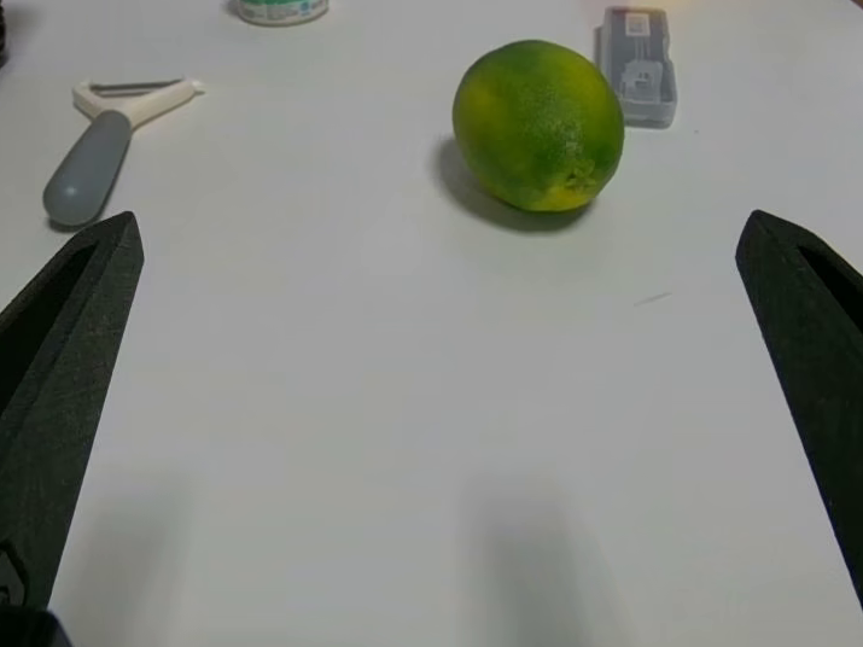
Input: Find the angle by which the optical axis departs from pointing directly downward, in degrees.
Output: 48 degrees
